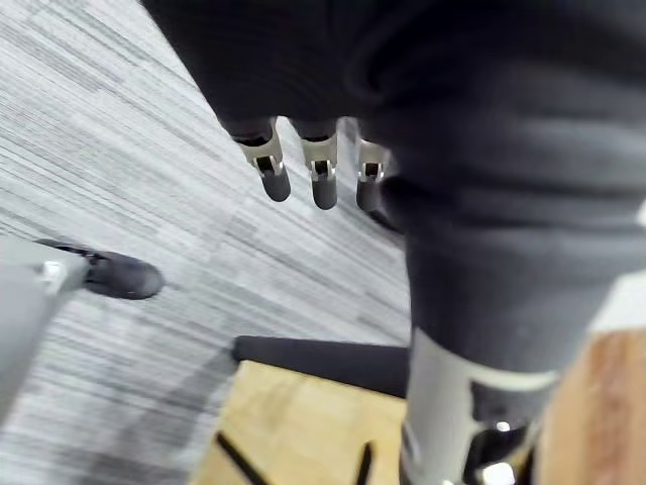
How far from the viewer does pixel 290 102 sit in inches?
2.86

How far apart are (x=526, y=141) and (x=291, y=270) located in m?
0.728

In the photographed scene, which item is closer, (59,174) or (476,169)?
(476,169)

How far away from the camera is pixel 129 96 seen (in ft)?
2.065

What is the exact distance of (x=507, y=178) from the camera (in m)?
0.051

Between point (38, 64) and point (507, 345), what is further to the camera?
point (38, 64)

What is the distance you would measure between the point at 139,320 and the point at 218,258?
18.6cm

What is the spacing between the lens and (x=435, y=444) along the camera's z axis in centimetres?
8.2

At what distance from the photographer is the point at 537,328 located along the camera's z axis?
0.062m

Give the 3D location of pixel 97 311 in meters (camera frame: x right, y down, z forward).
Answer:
(-0.415, 0.106, 0.542)

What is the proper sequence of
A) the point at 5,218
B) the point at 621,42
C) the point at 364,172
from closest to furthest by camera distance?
the point at 621,42, the point at 364,172, the point at 5,218

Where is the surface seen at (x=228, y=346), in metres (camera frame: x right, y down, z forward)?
(-0.220, 0.201, 0.654)

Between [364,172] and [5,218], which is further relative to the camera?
[5,218]

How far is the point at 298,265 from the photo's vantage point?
0.774 metres

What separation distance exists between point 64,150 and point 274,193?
2.041 feet

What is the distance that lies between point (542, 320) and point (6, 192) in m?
0.746

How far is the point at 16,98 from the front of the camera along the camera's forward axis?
53.3cm

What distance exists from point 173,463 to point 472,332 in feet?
2.344

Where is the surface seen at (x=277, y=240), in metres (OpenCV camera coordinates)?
(-0.134, -0.027, 0.750)

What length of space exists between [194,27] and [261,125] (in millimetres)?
41

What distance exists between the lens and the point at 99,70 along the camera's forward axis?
610mm

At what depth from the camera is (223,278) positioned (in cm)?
66.7

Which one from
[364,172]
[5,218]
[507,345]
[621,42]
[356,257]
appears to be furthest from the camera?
[356,257]
